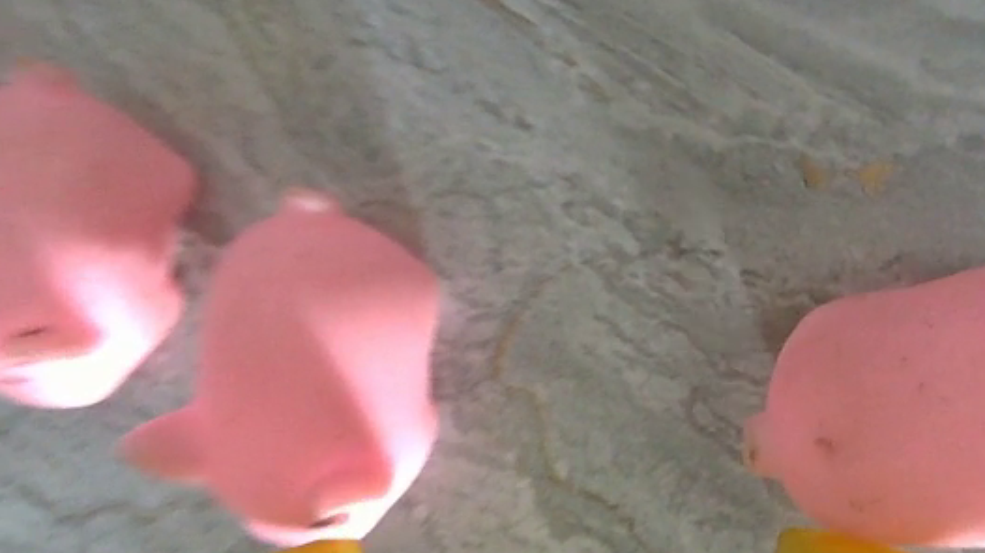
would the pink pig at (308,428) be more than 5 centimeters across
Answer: no
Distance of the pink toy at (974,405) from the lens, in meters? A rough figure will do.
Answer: ~0.08 meters
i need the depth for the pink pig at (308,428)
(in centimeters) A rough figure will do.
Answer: ~9 centimeters
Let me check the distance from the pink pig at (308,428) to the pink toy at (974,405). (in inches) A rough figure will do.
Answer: ~3 inches
